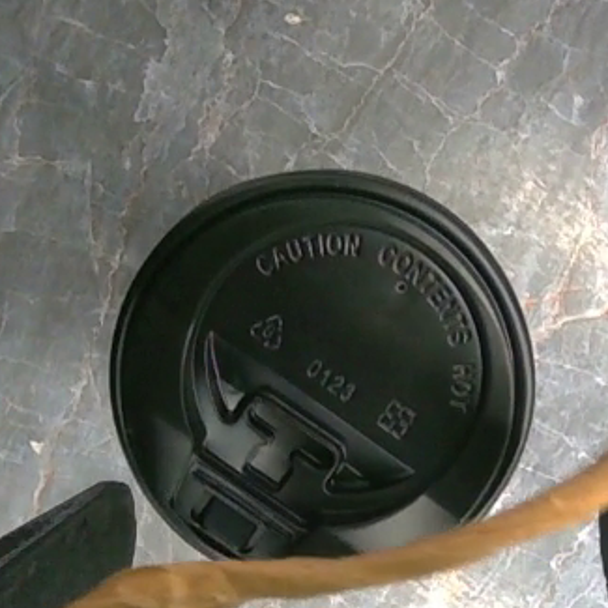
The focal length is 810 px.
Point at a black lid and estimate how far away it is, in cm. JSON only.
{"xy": [324, 345], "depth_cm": 16.0}
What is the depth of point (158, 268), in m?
0.163
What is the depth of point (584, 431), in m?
0.285
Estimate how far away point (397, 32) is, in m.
0.260
